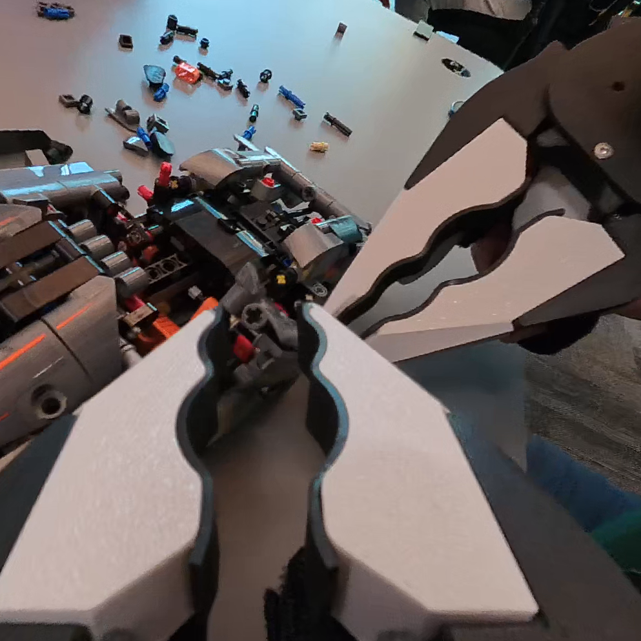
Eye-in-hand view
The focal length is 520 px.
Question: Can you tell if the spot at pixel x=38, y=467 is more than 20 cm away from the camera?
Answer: No

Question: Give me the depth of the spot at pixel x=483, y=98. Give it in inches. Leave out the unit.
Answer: 8.0

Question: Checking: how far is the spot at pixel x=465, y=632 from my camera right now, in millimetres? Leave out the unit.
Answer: 60

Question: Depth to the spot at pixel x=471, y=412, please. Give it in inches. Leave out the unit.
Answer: 10.5

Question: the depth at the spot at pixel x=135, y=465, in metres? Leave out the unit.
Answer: 0.078

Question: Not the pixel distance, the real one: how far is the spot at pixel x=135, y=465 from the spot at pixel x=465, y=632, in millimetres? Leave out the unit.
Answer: 52

